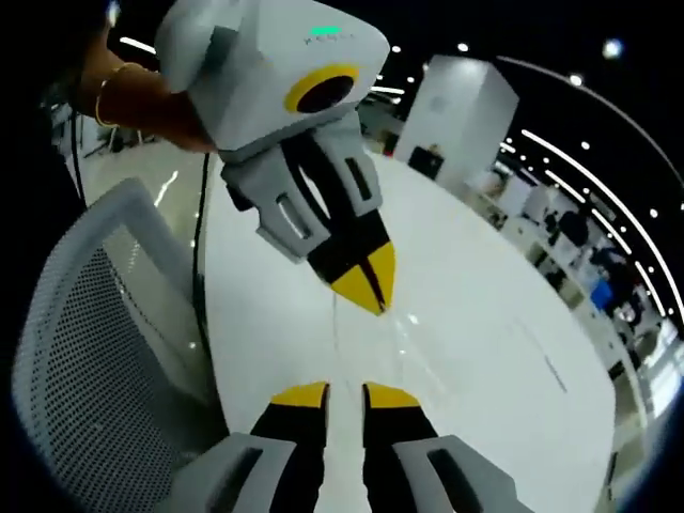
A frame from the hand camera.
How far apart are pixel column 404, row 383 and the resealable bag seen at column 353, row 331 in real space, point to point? In the real scene, pixel column 404, row 383 and the resealable bag seen at column 353, row 331 are separated by 8.9 centimetres, point to point.
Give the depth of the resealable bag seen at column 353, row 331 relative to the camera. Seen from the camera, the resealable bag seen at column 353, row 331 lies at a depth of 27.2 centimetres.
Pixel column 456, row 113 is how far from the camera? The distance between the lens and pixel column 456, row 113 is 177.0 centimetres.
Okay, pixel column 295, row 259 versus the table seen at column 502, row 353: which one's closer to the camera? For pixel column 295, row 259 versus the table seen at column 502, row 353, closer to the camera is pixel column 295, row 259.
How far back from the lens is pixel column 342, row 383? The distance between the lens and pixel column 342, row 383 is 21.7 centimetres.
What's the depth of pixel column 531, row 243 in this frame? The image puts pixel column 531, row 243 at a depth of 163.0 centimetres.
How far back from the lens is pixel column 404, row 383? The distance from the camera to pixel column 404, row 383 is 23.4 centimetres.
